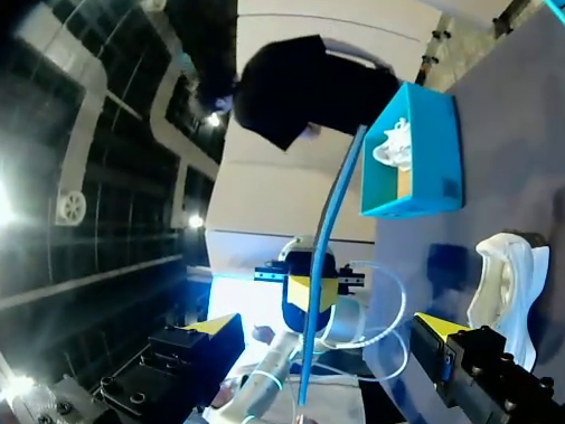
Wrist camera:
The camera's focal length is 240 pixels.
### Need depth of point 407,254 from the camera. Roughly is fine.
Close to 0.66 m.

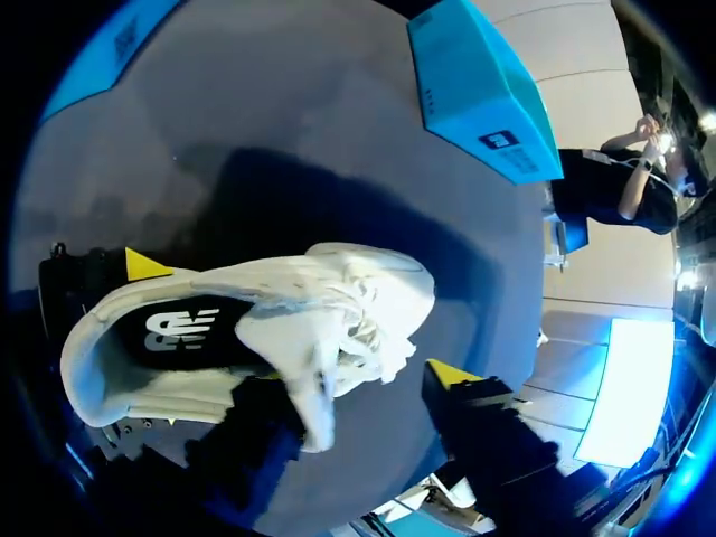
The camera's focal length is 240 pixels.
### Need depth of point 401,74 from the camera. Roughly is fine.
Close to 0.26 m.

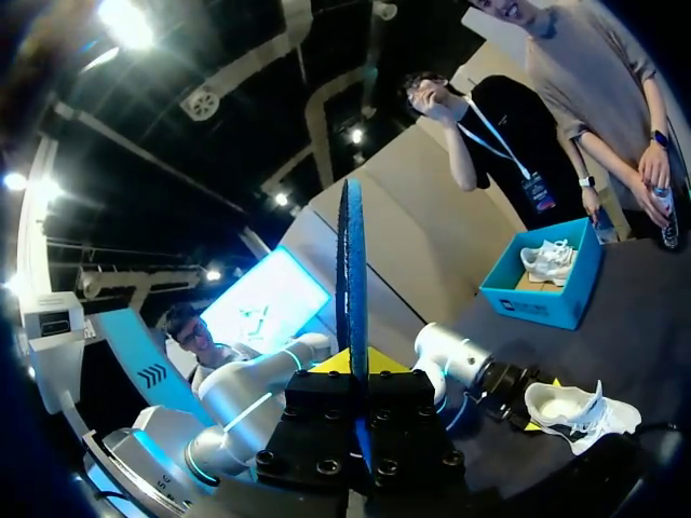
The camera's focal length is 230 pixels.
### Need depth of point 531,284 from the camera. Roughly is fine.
Close to 0.66 m.

